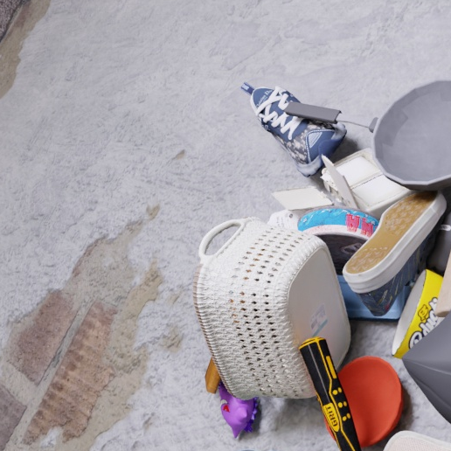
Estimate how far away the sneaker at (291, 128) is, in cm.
129.9
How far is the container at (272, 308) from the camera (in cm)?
107.6
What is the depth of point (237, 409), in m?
1.149
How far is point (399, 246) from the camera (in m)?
1.017
